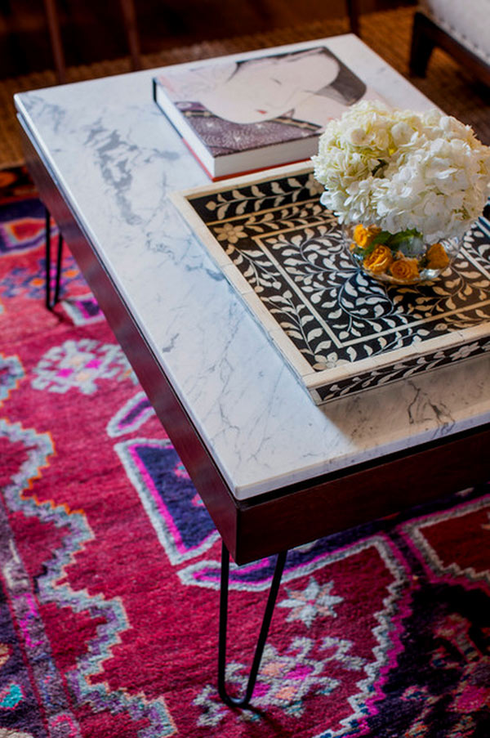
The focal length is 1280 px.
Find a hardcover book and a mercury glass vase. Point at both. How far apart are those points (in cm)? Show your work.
Hardcover book: pixel (257, 105), depth ≈ 200.1 cm
Mercury glass vase: pixel (398, 254), depth ≈ 167.8 cm
Gap across the image ≈ 31.9 cm
Depth gap = 200.1 - 167.8 = 32.3 cm
Distance = √(gap across the image² + depth gap²) = √(31.9² + 32.3²) = 45.4 cm
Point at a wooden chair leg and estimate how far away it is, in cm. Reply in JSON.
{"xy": [420, 46], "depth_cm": 303.2}
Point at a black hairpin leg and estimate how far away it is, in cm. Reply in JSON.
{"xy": [262, 632], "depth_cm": 171.6}
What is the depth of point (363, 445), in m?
1.555
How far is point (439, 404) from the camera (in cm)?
160.0
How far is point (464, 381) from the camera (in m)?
1.630
